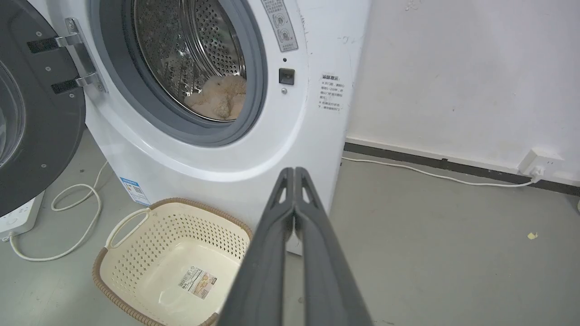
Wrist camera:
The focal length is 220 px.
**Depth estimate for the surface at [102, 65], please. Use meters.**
0.424 meters.

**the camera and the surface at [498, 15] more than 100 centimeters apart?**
No

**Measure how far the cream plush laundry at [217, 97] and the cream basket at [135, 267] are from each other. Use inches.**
approx 18.5 inches

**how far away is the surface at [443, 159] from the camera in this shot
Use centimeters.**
Around 84.1 centimeters.

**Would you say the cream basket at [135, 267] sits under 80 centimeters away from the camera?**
Yes

